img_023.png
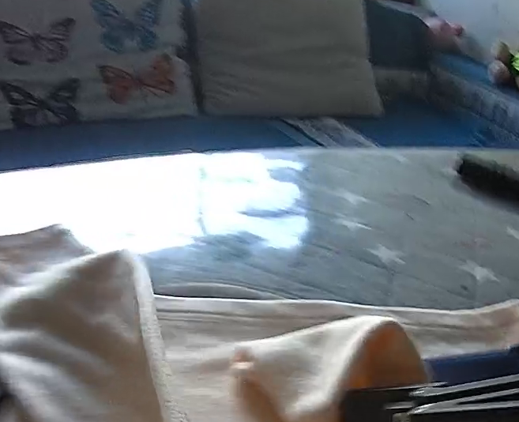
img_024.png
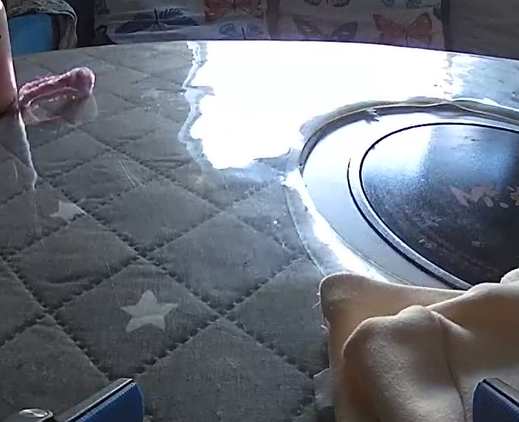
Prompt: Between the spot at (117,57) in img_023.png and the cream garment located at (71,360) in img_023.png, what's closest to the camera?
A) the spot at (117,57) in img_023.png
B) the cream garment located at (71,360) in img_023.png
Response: B

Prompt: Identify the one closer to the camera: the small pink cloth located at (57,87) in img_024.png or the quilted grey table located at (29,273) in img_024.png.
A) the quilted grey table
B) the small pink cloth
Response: A

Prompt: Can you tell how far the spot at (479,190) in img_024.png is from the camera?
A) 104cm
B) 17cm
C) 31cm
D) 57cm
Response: C

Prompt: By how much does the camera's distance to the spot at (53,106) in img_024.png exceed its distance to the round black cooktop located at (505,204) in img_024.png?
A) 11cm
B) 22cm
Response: A

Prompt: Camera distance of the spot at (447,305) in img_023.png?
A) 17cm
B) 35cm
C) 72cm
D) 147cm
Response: B

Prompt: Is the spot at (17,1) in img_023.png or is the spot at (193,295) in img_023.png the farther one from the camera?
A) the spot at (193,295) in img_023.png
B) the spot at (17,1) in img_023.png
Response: B

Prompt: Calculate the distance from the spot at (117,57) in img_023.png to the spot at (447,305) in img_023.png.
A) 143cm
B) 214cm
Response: A

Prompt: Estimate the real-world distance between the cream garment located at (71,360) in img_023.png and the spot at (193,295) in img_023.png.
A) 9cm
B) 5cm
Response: A

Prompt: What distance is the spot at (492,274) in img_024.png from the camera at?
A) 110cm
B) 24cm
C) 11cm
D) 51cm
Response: B

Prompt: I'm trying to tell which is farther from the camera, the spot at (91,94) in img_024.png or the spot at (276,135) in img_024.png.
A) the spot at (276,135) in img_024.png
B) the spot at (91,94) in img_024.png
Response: B

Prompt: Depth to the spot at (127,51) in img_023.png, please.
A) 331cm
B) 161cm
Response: B

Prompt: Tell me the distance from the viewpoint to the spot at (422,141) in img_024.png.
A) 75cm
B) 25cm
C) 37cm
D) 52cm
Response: C

